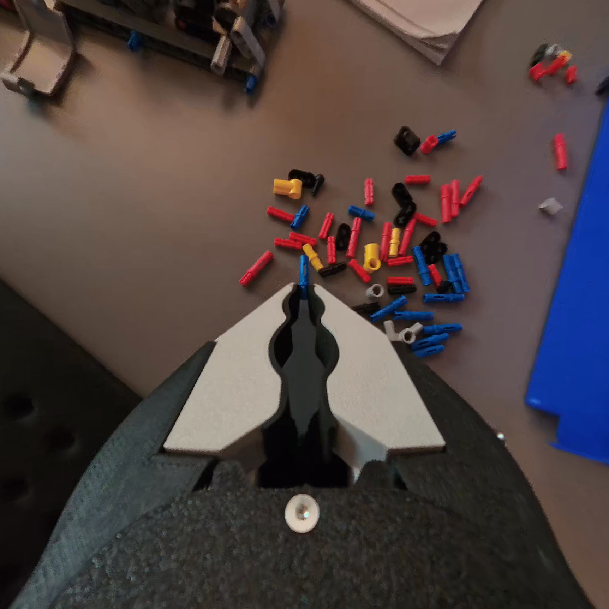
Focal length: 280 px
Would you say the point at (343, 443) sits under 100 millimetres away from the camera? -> Yes.
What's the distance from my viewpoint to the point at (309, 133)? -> 176 millimetres.
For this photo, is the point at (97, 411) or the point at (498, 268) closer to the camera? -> The point at (97, 411).
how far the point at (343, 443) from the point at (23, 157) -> 208 millimetres.
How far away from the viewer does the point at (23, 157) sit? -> 153 millimetres.
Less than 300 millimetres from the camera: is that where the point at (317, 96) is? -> Yes.
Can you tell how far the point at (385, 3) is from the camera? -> 192 millimetres.
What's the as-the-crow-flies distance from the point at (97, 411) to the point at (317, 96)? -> 207 millimetres.
